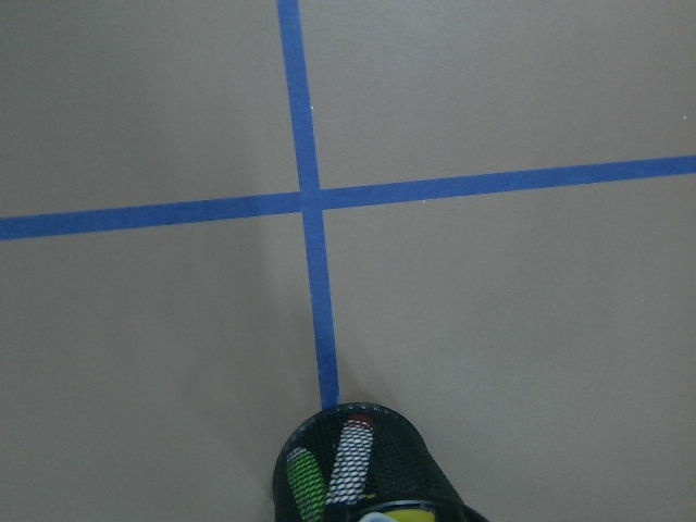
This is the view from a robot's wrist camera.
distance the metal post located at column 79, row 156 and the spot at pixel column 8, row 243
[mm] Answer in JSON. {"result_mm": null}
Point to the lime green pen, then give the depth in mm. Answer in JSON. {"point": [306, 483], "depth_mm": 205}
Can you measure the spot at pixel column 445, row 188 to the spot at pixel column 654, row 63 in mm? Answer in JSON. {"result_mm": 134}
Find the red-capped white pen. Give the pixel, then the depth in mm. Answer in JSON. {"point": [350, 458], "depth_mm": 207}
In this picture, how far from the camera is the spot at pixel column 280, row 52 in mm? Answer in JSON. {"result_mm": 239}
